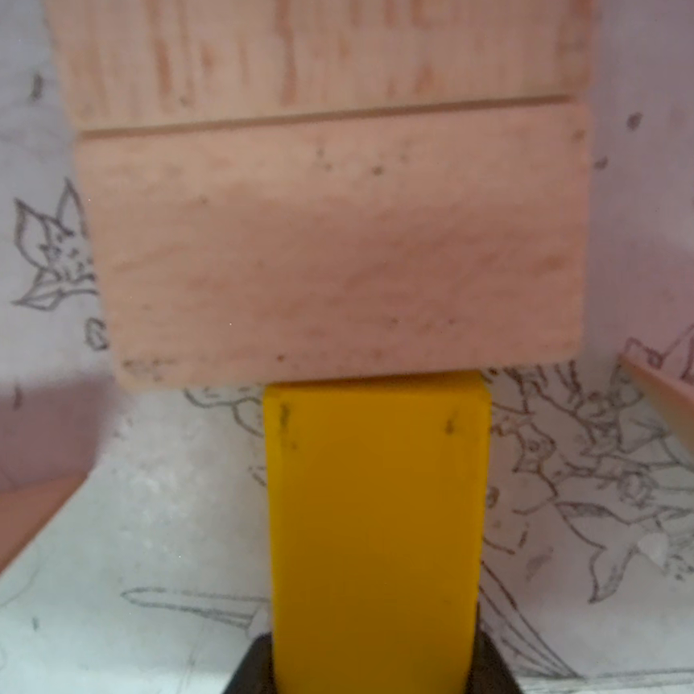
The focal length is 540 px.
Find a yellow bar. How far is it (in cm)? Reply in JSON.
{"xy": [376, 449], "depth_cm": 7.2}
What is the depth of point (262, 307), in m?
0.07
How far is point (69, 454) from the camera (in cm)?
8.8
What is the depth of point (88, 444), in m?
0.09
